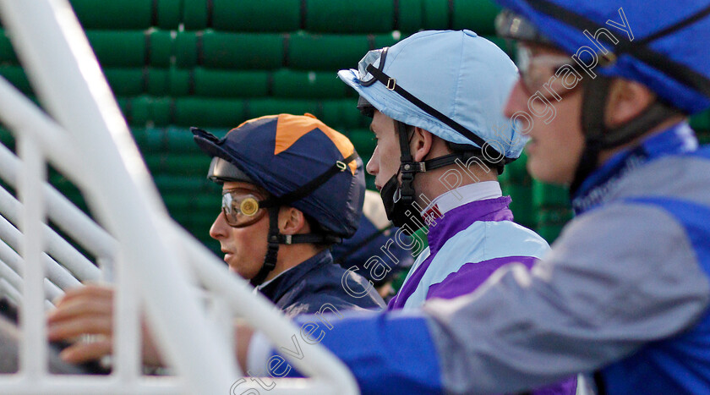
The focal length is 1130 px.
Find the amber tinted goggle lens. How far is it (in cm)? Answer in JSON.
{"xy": [241, 209], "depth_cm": 189.8}
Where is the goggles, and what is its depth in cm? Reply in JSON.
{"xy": [376, 74], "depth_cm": 177.0}
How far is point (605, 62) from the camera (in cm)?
118.1
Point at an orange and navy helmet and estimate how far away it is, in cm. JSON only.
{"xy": [294, 166], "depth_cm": 189.2}
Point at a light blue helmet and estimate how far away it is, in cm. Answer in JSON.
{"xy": [443, 88], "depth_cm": 171.3}
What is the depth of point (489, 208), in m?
1.690
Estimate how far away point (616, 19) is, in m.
1.167
